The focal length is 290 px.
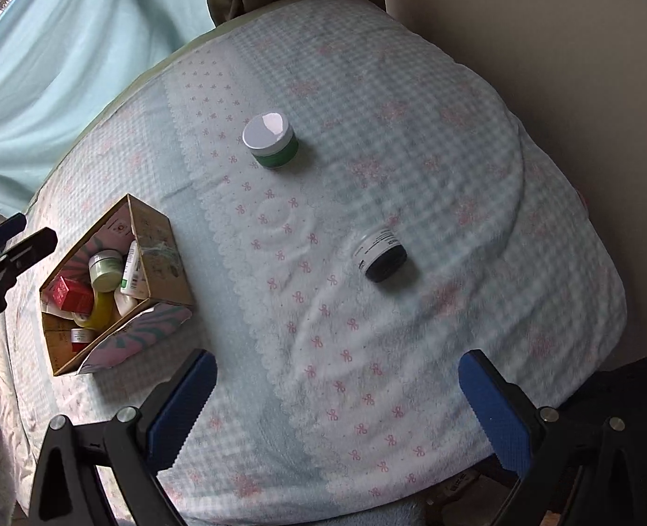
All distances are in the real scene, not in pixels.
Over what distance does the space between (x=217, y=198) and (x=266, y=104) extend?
0.602 feet

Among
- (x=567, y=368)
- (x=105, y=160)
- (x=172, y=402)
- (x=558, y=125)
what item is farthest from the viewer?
(x=105, y=160)

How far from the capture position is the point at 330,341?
335 mm

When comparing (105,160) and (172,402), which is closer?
(172,402)

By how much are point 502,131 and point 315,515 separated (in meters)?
0.616

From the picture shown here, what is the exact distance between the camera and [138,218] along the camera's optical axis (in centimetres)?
32.9

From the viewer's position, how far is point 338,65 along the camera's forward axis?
1.386ft

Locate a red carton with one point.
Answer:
(71,295)

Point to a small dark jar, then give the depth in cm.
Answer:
(382, 253), 29.9 cm

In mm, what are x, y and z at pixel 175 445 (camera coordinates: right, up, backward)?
(-50, -59, -71)

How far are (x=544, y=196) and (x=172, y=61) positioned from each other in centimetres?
84.6

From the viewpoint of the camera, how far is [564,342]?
27.1 centimetres

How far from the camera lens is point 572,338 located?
0.269 metres

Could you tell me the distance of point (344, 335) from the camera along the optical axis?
333mm

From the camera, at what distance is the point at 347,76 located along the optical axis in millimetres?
413

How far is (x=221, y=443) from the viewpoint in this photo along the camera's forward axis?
0.323 metres

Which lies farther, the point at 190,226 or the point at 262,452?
the point at 190,226

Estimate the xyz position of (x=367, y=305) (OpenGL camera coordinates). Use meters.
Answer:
(0.052, -0.050, -0.335)

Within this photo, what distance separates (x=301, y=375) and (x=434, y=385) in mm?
161
